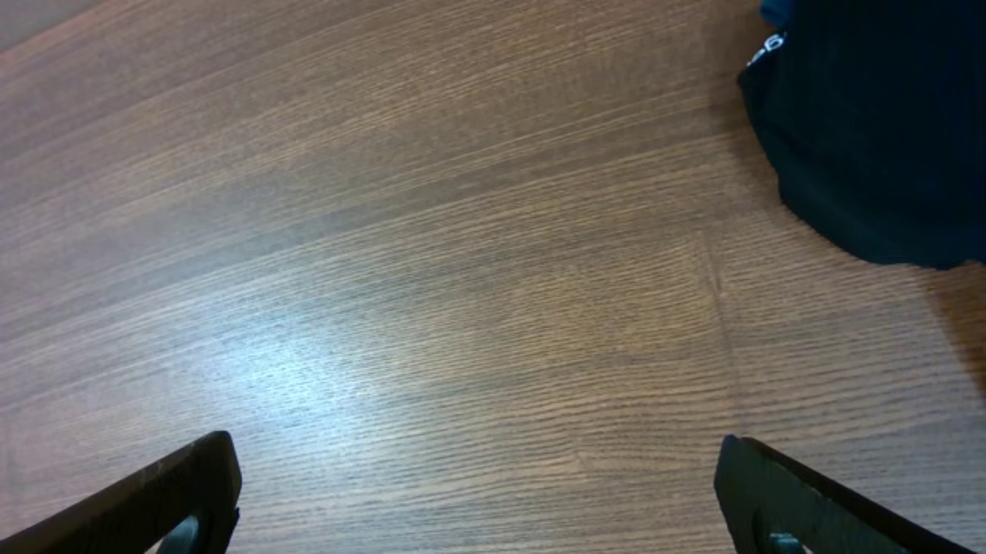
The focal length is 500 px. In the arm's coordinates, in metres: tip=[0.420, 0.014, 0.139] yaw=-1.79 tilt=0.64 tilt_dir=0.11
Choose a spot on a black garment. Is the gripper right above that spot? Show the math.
Black garment: pixel (865, 94)
Going straight down, the gripper lands at: (563, 400)
Error right in the picture ≈ 0.127 m
Error up in the picture ≈ 0.126 m
Picture right, in the arm's axes = (cos(yaw), sin(yaw)) = (cos(-1.79), sin(-1.79)) = (-0.217, -0.976)
Picture up, in the arm's axes = (-sin(yaw), cos(yaw)) = (0.976, -0.217)
Move = error right × picture right + error up × picture up = 0.127 × (-0.217, -0.976) + 0.126 × (0.976, -0.217) = (0.095, -0.151) m
Target = tip + move = (0.420, 0.014) + (0.095, -0.151) = (0.515, -0.137) m
Distance to move = √(0.095² + (-0.151)²) = 0.178 m
Lined up (within 0.02 m)? 0.178 ≥ 0.02, so no
